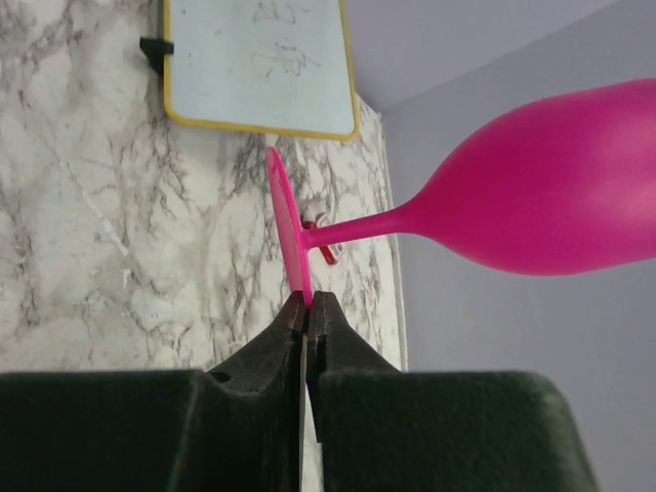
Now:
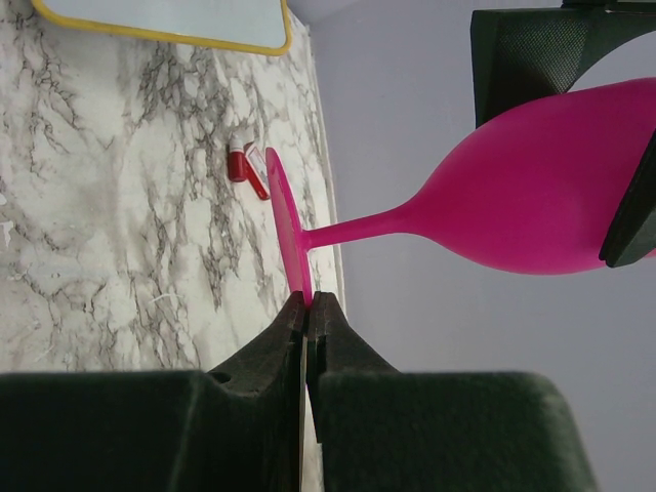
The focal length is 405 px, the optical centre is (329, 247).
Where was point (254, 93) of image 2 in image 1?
[328, 171]
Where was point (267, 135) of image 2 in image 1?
[337, 207]
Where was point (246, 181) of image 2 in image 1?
[316, 247]
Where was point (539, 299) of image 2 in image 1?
[619, 380]
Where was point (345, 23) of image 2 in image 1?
[414, 109]
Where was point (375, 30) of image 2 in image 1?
[441, 114]
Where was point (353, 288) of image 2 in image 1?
[416, 356]
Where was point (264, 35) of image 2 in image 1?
[336, 124]
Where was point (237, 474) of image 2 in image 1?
on the gripper
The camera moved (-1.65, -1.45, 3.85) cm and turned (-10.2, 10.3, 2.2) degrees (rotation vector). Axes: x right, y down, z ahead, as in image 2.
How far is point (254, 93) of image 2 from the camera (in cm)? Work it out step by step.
Same point in image 1: (328, 171)
Lens distortion: small
Corrected for the turn = (328, 171) rotated by (10.2, -10.3, -2.2) degrees = (248, 92)
Shift in x = 248 - 254 = -6 px, too small to triangulate
Depth ~ 58.5 cm
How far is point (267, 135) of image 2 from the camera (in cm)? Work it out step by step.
Same point in image 1: (337, 207)
Lens distortion: small
Corrected for the turn = (337, 207) rotated by (10.2, -10.3, -2.2) degrees = (259, 132)
Shift in x = 259 - 267 = -8 px, too small to triangulate
Depth ~ 59.9 cm
